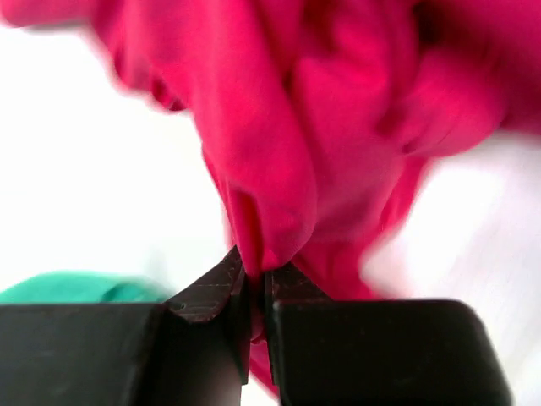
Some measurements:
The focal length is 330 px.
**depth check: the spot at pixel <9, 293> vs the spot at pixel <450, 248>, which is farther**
spot at pixel <9, 293>

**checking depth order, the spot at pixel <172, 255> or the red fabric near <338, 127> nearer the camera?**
red fabric near <338, 127>

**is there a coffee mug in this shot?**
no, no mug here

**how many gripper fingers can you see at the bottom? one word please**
two

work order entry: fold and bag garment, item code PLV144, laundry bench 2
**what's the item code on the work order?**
PLV144

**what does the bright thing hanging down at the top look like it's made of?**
it looks like soft, thin fabric.

